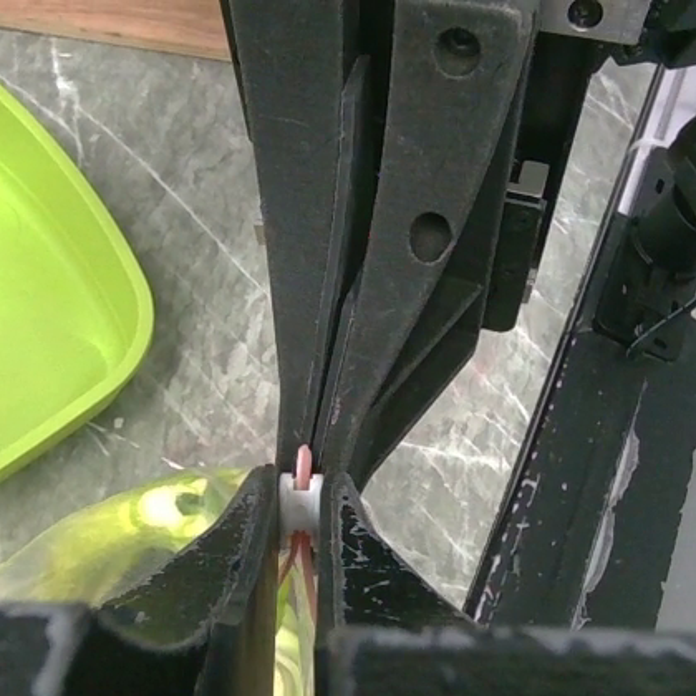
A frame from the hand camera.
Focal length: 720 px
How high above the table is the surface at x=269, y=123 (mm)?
356
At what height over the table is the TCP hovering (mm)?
317
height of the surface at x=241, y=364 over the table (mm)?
0
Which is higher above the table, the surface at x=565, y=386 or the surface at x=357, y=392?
surface at x=357, y=392
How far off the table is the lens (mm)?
462
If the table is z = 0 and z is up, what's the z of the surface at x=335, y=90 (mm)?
365
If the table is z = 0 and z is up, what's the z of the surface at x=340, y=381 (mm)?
327
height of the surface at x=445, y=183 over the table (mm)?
360
